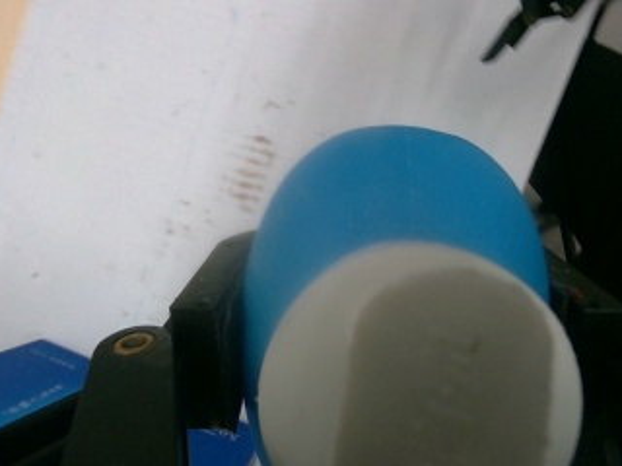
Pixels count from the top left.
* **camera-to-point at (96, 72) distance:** 16.5 inches
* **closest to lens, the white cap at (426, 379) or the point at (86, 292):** the white cap at (426, 379)
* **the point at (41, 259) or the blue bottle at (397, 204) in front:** the blue bottle at (397, 204)
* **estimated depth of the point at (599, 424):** 2.7 inches
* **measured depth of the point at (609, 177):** 18.1 inches
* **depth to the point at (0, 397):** 13.2 inches
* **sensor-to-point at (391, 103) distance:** 15.0 inches
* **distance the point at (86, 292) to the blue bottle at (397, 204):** 17.4 inches
